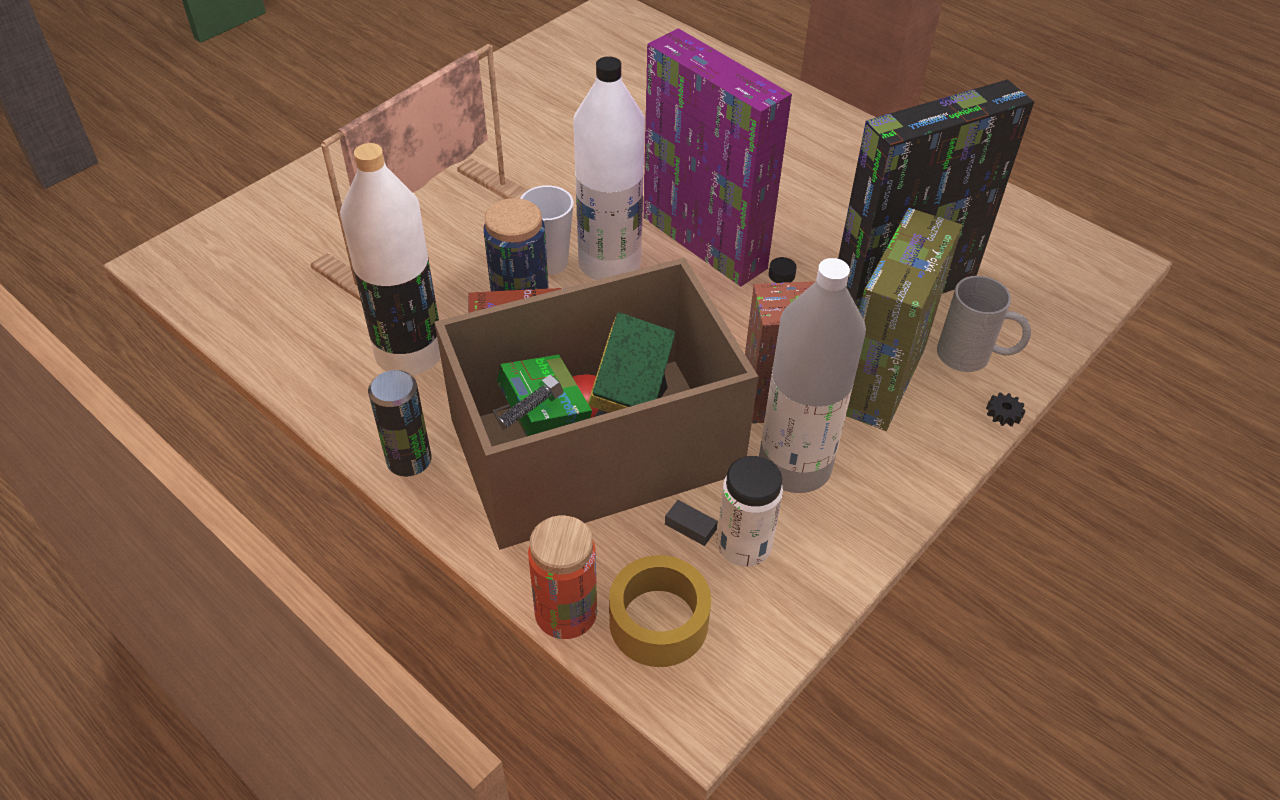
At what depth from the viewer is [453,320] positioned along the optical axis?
1230 millimetres

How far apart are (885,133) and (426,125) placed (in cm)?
58.2

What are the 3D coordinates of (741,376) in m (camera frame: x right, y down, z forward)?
(0.108, -0.025, 1.183)

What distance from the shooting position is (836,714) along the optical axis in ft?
6.152

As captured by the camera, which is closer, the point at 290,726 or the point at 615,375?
the point at 290,726

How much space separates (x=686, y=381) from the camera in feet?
4.593

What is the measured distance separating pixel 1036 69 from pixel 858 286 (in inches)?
82.14

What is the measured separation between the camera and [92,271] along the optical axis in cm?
255.1

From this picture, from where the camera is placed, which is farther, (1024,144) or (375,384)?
(1024,144)

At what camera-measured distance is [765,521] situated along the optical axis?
1.160 metres

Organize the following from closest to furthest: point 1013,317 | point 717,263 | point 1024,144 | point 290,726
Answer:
point 290,726 → point 1013,317 → point 717,263 → point 1024,144

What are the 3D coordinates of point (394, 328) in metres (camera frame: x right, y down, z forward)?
(-0.295, -0.086, 1.339)

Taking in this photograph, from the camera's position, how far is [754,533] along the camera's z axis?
1.172 metres

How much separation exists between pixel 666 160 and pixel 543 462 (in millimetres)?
533

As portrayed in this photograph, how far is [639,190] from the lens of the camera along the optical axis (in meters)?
1.431

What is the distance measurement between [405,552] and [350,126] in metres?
0.958

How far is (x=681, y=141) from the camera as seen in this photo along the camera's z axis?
1.448 meters
